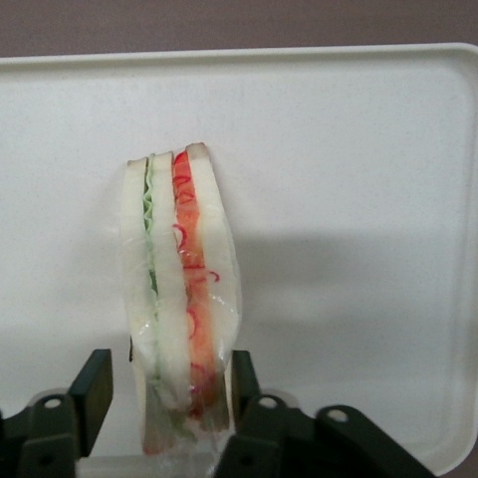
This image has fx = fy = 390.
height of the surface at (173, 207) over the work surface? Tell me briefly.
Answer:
It's 2.2 in up.
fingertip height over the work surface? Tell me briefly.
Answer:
I'd estimate 3.0 in.
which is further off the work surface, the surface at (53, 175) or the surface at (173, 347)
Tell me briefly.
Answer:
It's the surface at (173, 347).
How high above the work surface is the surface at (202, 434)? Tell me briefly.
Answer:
Its height is 3.6 in.
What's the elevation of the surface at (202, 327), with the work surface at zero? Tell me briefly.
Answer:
Its height is 3.4 in.
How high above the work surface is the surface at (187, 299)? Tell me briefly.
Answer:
It's 3.2 in up.
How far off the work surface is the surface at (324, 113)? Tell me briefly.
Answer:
It's 0.0 in up.
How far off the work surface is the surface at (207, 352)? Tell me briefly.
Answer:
It's 3.5 in up.
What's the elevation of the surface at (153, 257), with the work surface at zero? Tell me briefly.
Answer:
It's 2.8 in up.
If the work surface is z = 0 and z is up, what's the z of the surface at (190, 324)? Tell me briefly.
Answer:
It's 3.4 in up.
